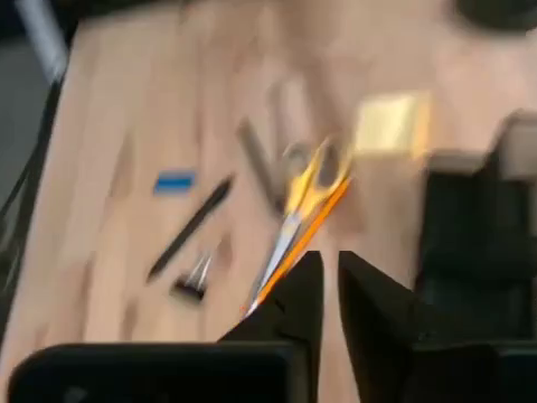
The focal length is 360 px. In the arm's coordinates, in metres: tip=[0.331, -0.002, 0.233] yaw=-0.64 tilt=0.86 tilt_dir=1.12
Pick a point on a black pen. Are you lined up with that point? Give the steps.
Black pen: pixel (222, 189)
Going straight down, the gripper lands at: (367, 346)
Error right in the picture: about -0.149 m
Error up in the picture: about 0.166 m
Picture right, in the arm's axes = (cos(yaw), sin(yaw)) = (cos(-0.64), sin(-0.64)) = (0.802, -0.597)
Picture up, in the arm's axes = (-sin(yaw), cos(yaw)) = (0.597, 0.802)
Move = error right * picture right + error up * picture up = -0.149 * (0.802, -0.597) + 0.166 * (0.597, 0.802) = (-0.020, 0.222) m
New position = tip + move = (0.331, -0.002) + (-0.020, 0.222) = (0.311, 0.220) m
Length of the move = sqrt((-0.020)^2 + 0.222^2) = 0.223 m
Lined up (within 0.02 m)? 0.223 >= 0.02, so no
